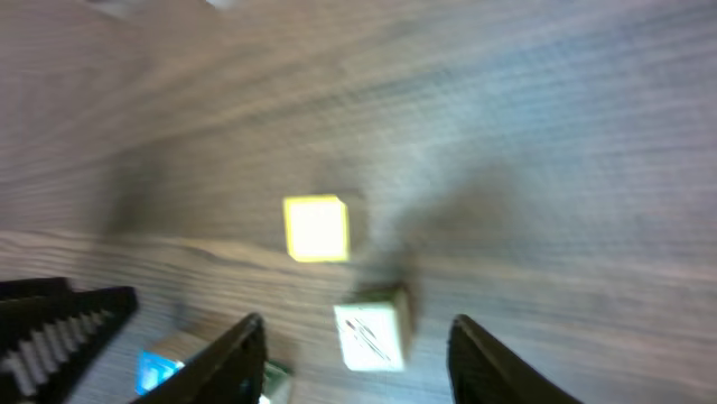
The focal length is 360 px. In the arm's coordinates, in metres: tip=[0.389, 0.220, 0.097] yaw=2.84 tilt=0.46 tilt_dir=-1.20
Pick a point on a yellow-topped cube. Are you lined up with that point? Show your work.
Yellow-topped cube: pixel (315, 213)
Going straight down, the gripper lands at: (413, 253)
Error right in the image ≈ -0.044 m
Error up in the image ≈ 0.022 m
Image right, in the arm's axes = (cos(yaw), sin(yaw)) = (cos(2.84), sin(2.84)) = (-0.955, 0.297)
Image up, in the arm's axes = (-sin(yaw), cos(yaw)) = (-0.297, -0.955)
Move = error right × image right + error up × image up = -0.044 × (-0.955, 0.297) + 0.022 × (-0.297, -0.955) = (0.035, -0.034) m
Target = tip + move = (0.389, 0.220) + (0.035, -0.034) = (0.424, 0.186) m
Distance to move = √(0.035² + (-0.034)²) = 0.049 m
Lined up (within 0.02 m)? 0.049 ≥ 0.02, so no
